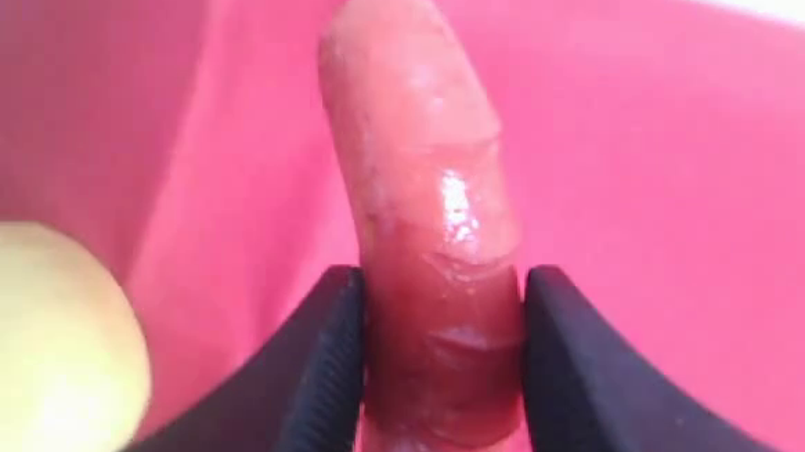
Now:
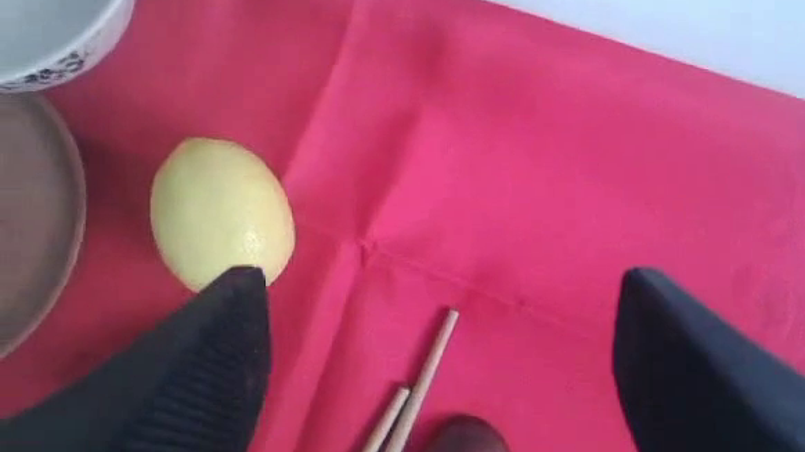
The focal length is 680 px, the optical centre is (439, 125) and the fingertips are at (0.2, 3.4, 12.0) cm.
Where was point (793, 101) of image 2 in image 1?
out of view
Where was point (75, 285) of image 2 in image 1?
out of view
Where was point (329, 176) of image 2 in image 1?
[198, 270]
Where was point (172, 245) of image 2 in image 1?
out of view
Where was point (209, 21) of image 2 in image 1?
out of view
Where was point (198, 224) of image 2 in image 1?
out of view
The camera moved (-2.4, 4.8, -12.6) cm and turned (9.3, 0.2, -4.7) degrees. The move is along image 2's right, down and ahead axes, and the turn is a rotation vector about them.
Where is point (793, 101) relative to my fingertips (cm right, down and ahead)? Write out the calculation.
Same point in image 1: out of view, so can't triangulate
Depth by eye ~ 32.0 cm
Right of the camera ~ 16.4 cm
Down from the camera ~ -1.1 cm
Offset = (right, down, depth) - fingertips = (16.4, -1.1, 32.0) - (0.2, 3.4, 12.0) = (16.2, -4.5, 20.0) cm
Between the fingers? no
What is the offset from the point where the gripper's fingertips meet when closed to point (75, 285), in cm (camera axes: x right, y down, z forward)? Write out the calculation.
Same point in image 1: out of view, so can't triangulate
Depth by eye ~ 32.2 cm
Right of the camera ~ -17.0 cm
Down from the camera ~ 7.5 cm
Offset = (right, down, depth) - fingertips = (-17.0, 7.5, 32.2) - (0.2, 3.4, 12.0) = (-17.2, 4.1, 20.2) cm
Between the fingers? no
